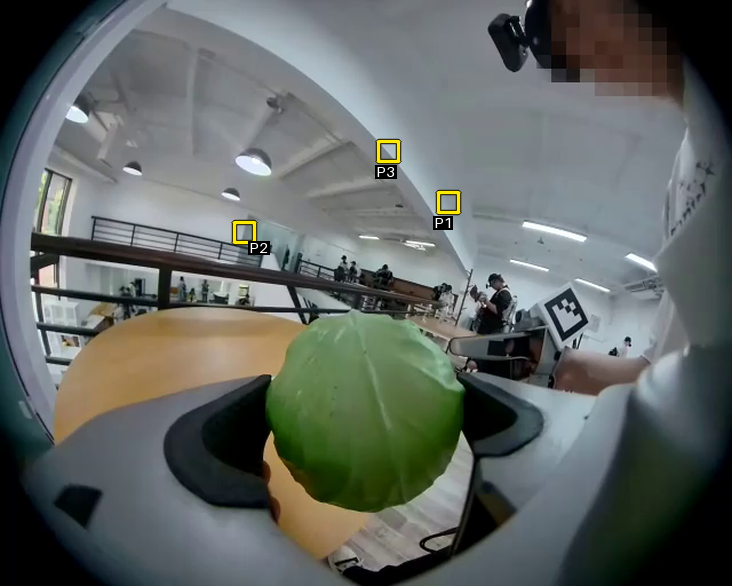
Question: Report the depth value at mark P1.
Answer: About 9.1 feet.

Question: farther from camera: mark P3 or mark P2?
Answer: Mark P2.

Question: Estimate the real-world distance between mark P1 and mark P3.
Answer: About 6.5 feet.

